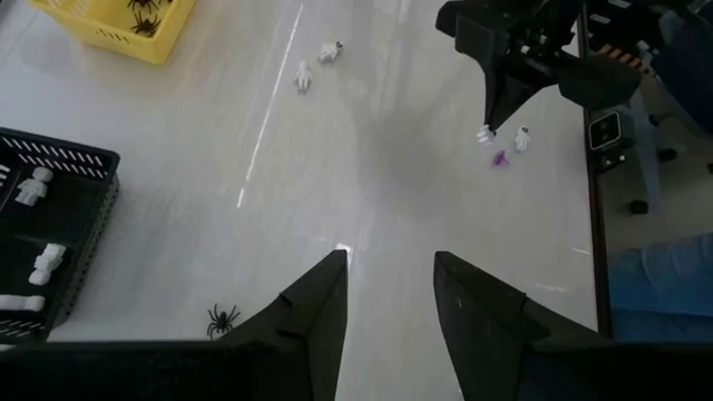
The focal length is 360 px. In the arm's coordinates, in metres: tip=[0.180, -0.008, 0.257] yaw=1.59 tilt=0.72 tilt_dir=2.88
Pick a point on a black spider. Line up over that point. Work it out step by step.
Black spider: at (224, 319)
Where the gripper would land: (308, 310)
Offset right in the picture: about -0.076 m
Offset up in the picture: about -0.010 m
Picture right, in the arm's axes = (cos(yaw), sin(yaw)) = (cos(1.59), sin(1.59)) = (-0.019, 1.000)
Picture up, in the arm's axes = (-sin(yaw), cos(yaw)) = (-1.000, -0.019)
Move = offset right * picture right + offset up * picture up = -0.076 * (-0.019, 1.000) + (-0.010) * (-1.000, -0.019) = (0.011, -0.076) m
New position = tip + move = (0.180, -0.008) + (0.011, -0.076) = (0.191, -0.084) m
Distance to move = sqrt(0.011^2 + (-0.076)^2) = 0.077 m
Lined up to begin with (within 0.02 m)? 0.077 >= 0.02, so no
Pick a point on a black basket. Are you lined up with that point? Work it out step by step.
Black basket: at (65, 221)
Where the gripper would land: (308, 310)
Offset right in the picture: about -0.221 m
Offset up in the picture: about 0.072 m
Picture right, in the arm's axes = (cos(yaw), sin(yaw)) = (cos(1.59), sin(1.59)) = (-0.019, 1.000)
Picture up, in the arm's axes = (-sin(yaw), cos(yaw)) = (-1.000, -0.019)
Move = offset right * picture right + offset up * picture up = -0.221 * (-0.019, 1.000) + 0.072 * (-1.000, -0.019) = (-0.068, -0.222) m
New position = tip + move = (0.180, -0.008) + (-0.068, -0.222) = (0.112, -0.230) m
Distance to move = sqrt((-0.068)^2 + (-0.222)^2) = 0.232 m
Lined up (within 0.02 m)? 0.232 >= 0.02, so no
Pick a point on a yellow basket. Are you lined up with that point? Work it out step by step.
Yellow basket: at (103, 26)
Where the gripper would land: (308, 310)
Offset right in the picture: about -0.207 m
Offset up in the picture: about 0.247 m
Picture right, in the arm's axes = (cos(yaw), sin(yaw)) = (cos(1.59), sin(1.59)) = (-0.019, 1.000)
Picture up, in the arm's axes = (-sin(yaw), cos(yaw)) = (-1.000, -0.019)
Move = offset right * picture right + offset up * picture up = -0.207 * (-0.019, 1.000) + 0.247 * (-1.000, -0.019) = (-0.243, -0.212) m
New position = tip + move = (0.180, -0.008) + (-0.243, -0.212) = (-0.063, -0.220) m
Distance to move = sqrt((-0.243)^2 + (-0.212)^2) = 0.322 m
Lined up (within 0.02 m)? 0.322 >= 0.02, so no
